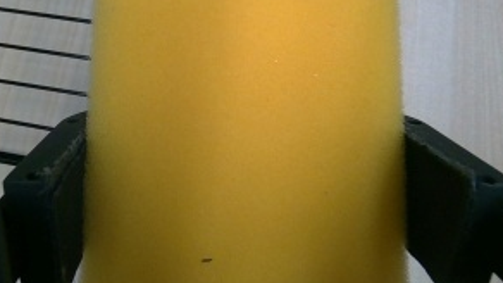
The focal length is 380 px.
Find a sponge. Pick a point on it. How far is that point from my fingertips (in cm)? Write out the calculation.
Where the fingertips would meet: pixel (237, 133), depth: about 11.4 cm
Sponge: pixel (243, 169), depth: about 7.0 cm
Forward = object depth - fingertip depth = 7.0 - 11.4 = -4.4 cm
Right of the fingertips: about -0.2 cm
Down from the fingertips: about 0.4 cm
Distance = sqrt(forward^2 + right^2 + down^2) = sqrt((-4.4)^2 + (-0.2)^2 + 0.4^2) = 4.4 cm
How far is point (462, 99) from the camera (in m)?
0.194
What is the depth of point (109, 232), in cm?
7.5
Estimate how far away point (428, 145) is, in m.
0.076
